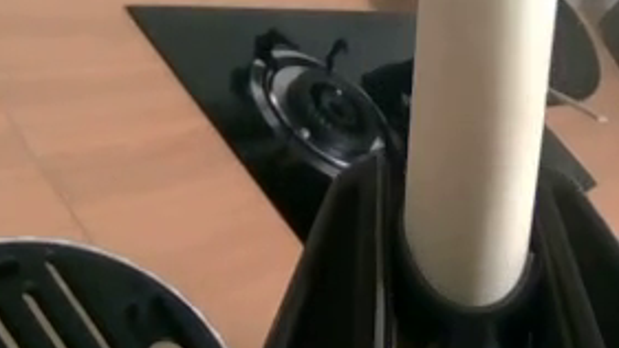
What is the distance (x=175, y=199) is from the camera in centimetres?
60.7

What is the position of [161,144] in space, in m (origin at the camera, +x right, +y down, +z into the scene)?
(-0.124, -0.025, 0.643)

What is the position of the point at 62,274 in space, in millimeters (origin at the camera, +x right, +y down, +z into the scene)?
(-90, 38, 277)

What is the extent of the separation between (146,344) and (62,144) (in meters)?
0.353

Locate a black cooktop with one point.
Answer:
[316,91]

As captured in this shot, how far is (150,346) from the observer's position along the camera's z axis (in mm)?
277

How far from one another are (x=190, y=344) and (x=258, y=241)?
0.319 metres

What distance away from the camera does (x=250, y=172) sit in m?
0.657

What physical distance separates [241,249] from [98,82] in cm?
19.6

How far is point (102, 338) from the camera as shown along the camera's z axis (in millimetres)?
269

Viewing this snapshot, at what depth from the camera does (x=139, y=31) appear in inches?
27.82

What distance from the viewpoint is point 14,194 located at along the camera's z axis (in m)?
0.539

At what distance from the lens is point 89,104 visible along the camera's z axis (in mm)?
631

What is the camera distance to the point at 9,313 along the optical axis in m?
0.255

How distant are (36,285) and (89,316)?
0.83 inches
